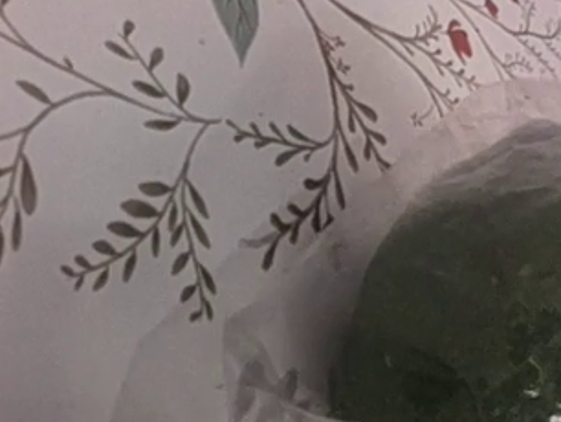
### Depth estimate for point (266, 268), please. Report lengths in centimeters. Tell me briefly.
Relative to the camera, point (266, 268) sits at a depth of 11.9 cm.

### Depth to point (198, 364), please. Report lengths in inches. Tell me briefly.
Point (198, 364) appears at a camera distance of 4.1 in.

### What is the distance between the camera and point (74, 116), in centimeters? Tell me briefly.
From where the picture was taken, point (74, 116) is about 9.6 cm away.

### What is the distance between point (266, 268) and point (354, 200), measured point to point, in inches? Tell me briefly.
A straight line from point (266, 268) to point (354, 200) would be 1.3 in long.

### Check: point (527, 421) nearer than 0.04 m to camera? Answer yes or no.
no

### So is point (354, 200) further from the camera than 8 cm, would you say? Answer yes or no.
yes

